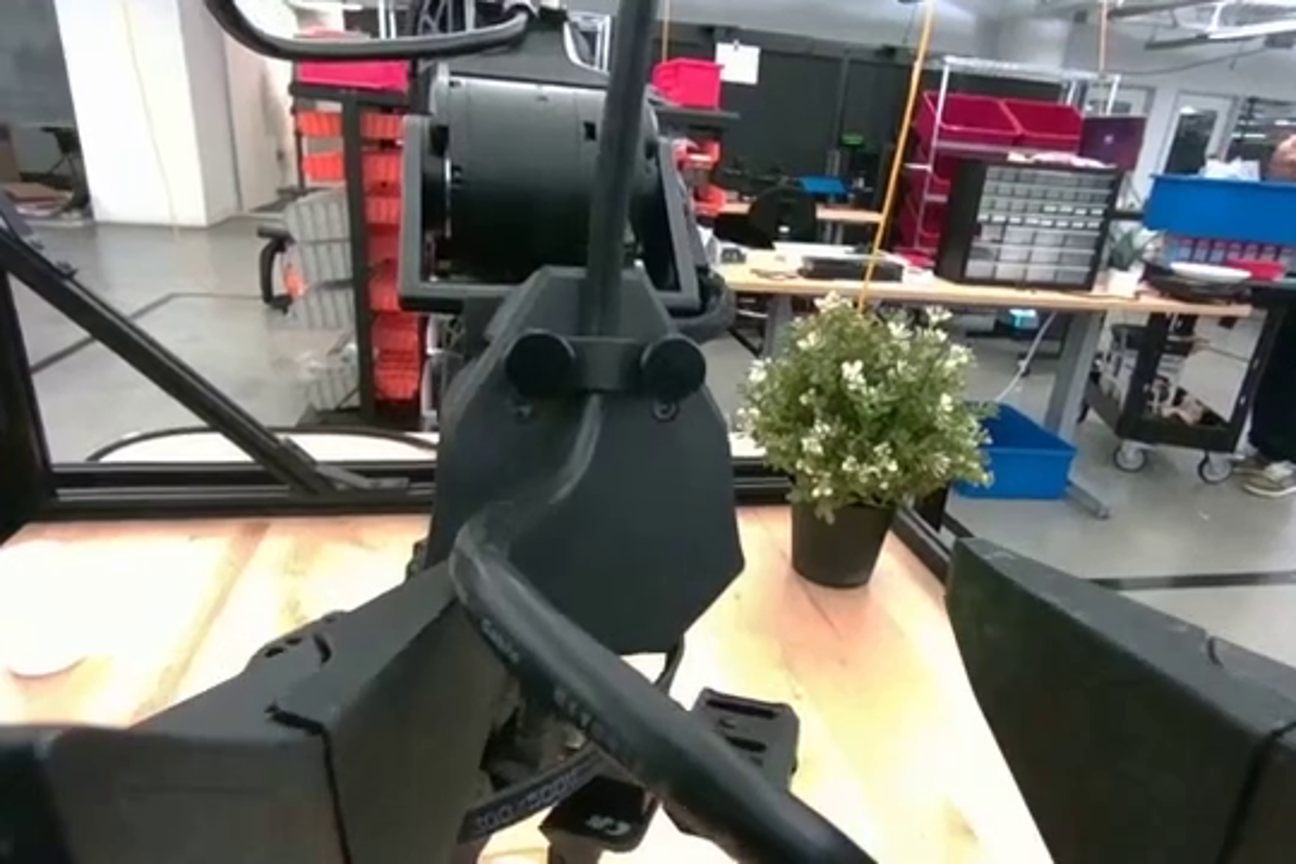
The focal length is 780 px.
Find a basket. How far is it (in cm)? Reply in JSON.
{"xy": [1280, 214], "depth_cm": 252.6}
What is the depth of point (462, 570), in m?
0.088
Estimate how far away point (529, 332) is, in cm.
13.7
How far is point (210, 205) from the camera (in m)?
4.908
